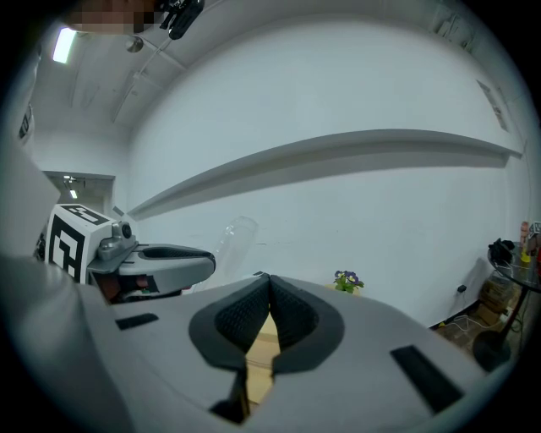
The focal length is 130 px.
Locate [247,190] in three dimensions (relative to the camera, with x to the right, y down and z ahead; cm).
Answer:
(-14.7, -15.0, 77.9)

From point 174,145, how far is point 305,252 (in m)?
1.236

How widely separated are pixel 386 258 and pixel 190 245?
141.3 centimetres

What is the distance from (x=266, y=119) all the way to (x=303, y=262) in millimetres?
790

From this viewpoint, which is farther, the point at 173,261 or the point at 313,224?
the point at 313,224

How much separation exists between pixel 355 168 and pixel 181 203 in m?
1.319

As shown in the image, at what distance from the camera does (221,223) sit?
33.88 inches

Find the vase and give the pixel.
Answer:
(231, 240)

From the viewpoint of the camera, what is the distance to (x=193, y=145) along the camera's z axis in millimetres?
723

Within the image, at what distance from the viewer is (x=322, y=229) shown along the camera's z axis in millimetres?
651

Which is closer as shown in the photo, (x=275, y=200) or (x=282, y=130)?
(x=282, y=130)

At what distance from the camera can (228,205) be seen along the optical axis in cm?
83.2

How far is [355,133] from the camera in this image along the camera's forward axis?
44.7 cm

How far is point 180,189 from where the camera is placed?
0.943 m

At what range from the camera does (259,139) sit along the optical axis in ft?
1.878

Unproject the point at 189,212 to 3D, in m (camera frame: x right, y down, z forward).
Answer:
(-0.681, -0.018, 0.969)

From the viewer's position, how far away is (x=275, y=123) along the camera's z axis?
1.776 feet

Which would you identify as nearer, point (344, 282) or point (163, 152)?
point (344, 282)
